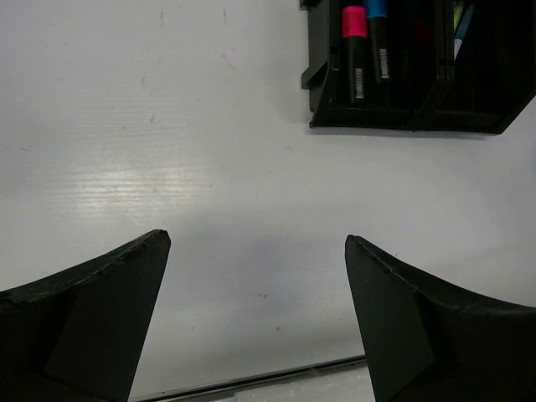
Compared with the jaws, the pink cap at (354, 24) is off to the right.
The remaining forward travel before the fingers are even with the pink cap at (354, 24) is 30.1 cm.
